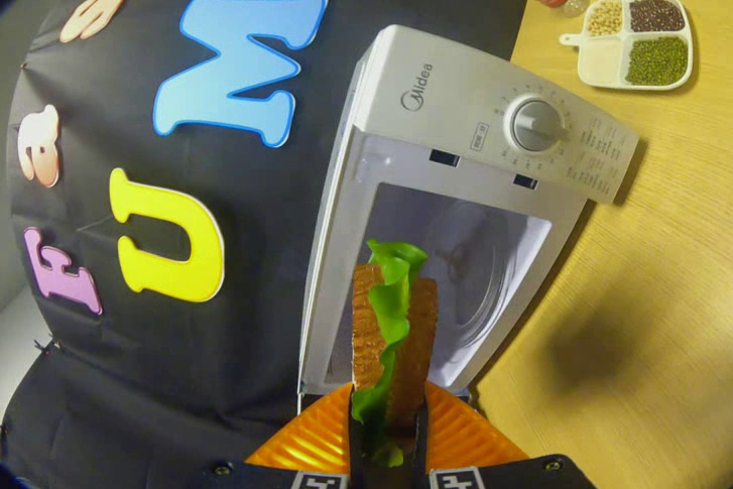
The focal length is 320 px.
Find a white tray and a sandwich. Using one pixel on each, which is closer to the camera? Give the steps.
White tray: at (605, 48), depth ≈ 21.7 cm
Sandwich: at (394, 295), depth ≈ 11.2 cm
Compare the depths: 11.2 < 21.7
Answer: sandwich
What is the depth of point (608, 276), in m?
0.257
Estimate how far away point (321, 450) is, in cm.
7.5
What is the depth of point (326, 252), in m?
0.256
